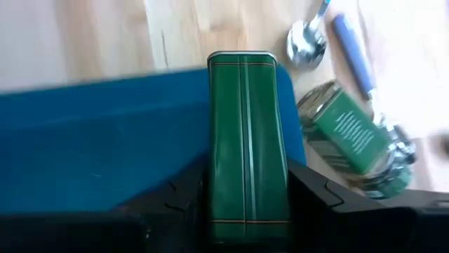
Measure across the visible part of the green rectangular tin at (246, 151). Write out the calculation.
Physical span ≈ 2.6 cm
Opposite edges: (211, 151), (285, 151)
Span in the image = 285 − 211 = 74 px
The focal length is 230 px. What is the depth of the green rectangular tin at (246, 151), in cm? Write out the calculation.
Depth = focal length × physical span ÷ span in the image = 230 × 2.6 ÷ 74 = 8.1 cm
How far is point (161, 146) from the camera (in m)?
0.20
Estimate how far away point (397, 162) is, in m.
0.20
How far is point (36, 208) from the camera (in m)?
0.18
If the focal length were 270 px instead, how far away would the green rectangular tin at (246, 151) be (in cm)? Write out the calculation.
Depth = focal length × physical span ÷ span in the image = 270 × 2.6 ÷ 74 = 9.5 cm
